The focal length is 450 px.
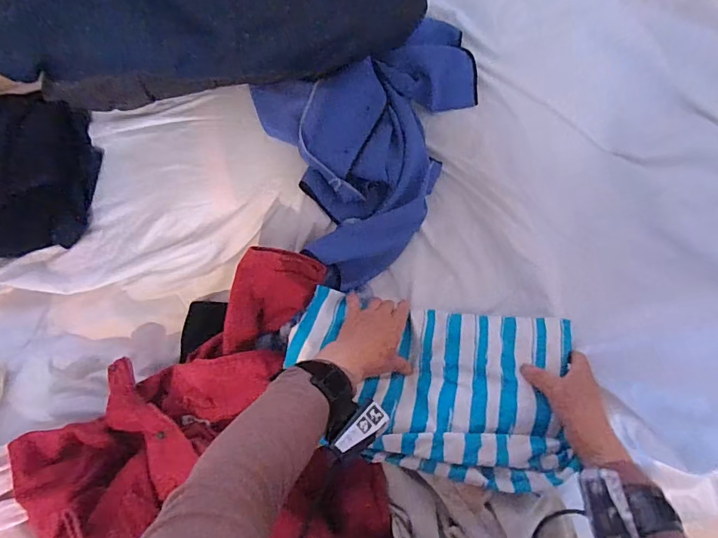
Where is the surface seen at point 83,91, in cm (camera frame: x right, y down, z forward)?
(-39.6, -25.5, 64.7)

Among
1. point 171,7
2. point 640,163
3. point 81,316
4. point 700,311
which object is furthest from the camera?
point 81,316

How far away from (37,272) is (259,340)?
0.409 metres

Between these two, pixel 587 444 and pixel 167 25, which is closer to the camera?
pixel 587 444

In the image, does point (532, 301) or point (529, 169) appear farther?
point (529, 169)

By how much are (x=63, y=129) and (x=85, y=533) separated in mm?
635

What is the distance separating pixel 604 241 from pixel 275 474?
539 millimetres

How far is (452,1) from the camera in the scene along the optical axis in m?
0.769

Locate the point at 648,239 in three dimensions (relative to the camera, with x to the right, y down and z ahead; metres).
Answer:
(0.386, -0.039, 0.601)

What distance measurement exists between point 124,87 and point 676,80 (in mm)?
797

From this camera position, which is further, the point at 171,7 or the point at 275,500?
the point at 171,7

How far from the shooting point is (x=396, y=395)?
0.572 metres

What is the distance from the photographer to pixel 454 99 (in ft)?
2.358

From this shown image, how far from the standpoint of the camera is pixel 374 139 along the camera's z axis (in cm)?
67.9

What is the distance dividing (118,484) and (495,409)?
478mm

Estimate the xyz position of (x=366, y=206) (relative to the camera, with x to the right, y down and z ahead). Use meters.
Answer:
(0.012, -0.093, 0.677)

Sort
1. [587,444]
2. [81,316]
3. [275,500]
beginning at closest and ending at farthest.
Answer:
1. [275,500]
2. [587,444]
3. [81,316]

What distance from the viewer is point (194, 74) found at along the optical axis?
2.097 feet

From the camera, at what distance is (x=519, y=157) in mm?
700

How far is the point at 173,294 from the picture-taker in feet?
2.399

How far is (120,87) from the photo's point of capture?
2.146ft

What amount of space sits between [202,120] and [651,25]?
71.7 cm

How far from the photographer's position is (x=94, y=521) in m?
0.547
